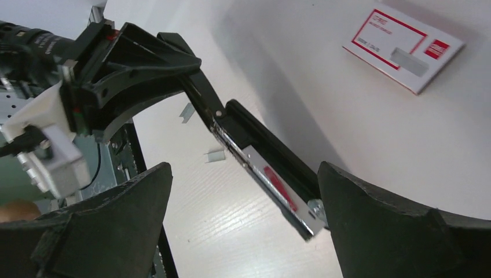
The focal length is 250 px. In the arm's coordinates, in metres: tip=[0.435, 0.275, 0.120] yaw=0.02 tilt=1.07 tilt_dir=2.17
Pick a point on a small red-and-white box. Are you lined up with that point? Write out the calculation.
Small red-and-white box: pixel (408, 49)
Where the gripper would land, going straight down: (328, 152)
Error right in the picture ≈ 0.063 m
Error up in the picture ≈ 0.078 m
Picture right, in the arm's axes = (cos(yaw), sin(yaw)) = (cos(0.02), sin(0.02)) = (1.000, 0.020)
Picture up, in the arm's axes = (-sin(yaw), cos(yaw)) = (-0.020, 1.000)
Move = error right · picture right + error up · picture up = 0.063 · (1.000, 0.020) + 0.078 · (-0.020, 1.000) = (0.061, 0.079) m
Goal = tip + move = (0.435, 0.275) + (0.061, 0.079) = (0.496, 0.354) m
Distance to move = √(0.061² + 0.079²) = 0.100 m
Lined up (within 0.02 m)? 0.100 ≥ 0.02, so no
